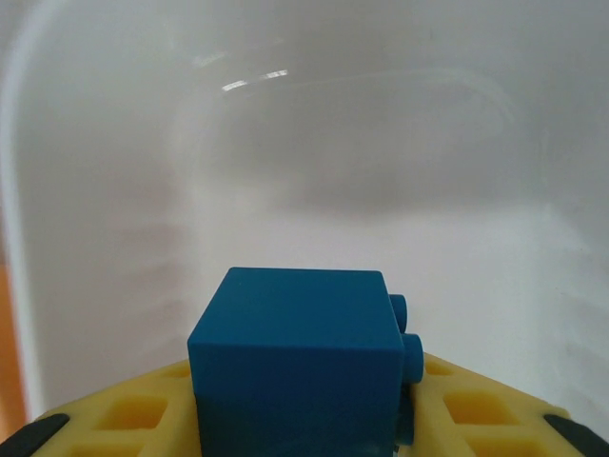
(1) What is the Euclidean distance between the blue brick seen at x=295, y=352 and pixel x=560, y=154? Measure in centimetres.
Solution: Approximately 10.7 centimetres
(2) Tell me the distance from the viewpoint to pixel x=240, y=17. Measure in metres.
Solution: Approximately 0.117 metres
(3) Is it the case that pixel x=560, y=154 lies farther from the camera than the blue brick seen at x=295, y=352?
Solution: Yes
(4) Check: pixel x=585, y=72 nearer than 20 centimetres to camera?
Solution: Yes
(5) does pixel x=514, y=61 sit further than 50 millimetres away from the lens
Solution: Yes
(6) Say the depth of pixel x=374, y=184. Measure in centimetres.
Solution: Approximately 13.5 centimetres
